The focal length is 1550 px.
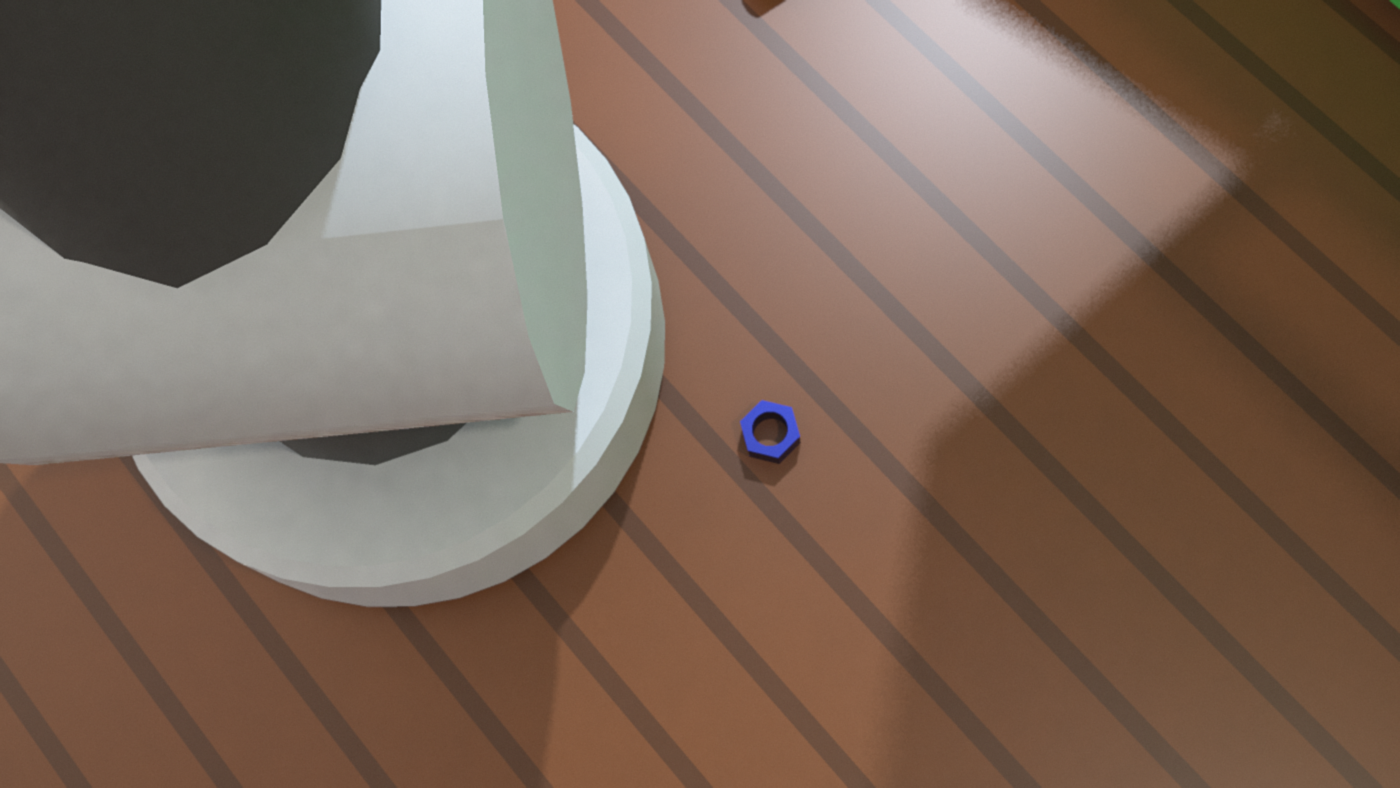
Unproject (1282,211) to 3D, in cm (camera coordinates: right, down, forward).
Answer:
(14.3, -4.5, 38.1)

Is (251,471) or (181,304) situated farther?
(251,471)

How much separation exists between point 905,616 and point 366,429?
0.138m

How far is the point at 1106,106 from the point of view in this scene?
0.393 m

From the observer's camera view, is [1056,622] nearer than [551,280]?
No

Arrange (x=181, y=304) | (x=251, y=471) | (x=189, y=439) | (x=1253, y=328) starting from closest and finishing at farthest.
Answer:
(x=181, y=304) < (x=189, y=439) < (x=251, y=471) < (x=1253, y=328)

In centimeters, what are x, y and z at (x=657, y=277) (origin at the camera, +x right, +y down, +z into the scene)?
(-1.1, -2.9, 39.2)

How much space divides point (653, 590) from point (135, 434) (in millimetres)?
135

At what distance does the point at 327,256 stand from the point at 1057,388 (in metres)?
0.194

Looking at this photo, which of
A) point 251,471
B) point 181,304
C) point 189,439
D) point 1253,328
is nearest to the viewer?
point 181,304

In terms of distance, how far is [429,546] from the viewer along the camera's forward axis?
1.117ft

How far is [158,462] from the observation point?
352mm

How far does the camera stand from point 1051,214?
0.386 metres

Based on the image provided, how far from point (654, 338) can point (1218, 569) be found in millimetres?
141

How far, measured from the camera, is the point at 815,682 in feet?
1.177

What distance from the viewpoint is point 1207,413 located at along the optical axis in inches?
14.50

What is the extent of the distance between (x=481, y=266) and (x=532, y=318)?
0.016 metres

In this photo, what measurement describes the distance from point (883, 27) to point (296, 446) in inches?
7.31

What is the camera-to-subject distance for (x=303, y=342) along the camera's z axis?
0.256m

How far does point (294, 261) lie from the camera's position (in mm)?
247

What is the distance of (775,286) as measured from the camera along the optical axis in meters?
0.388

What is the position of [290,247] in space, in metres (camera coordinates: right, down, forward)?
(-0.065, -0.023, 0.246)
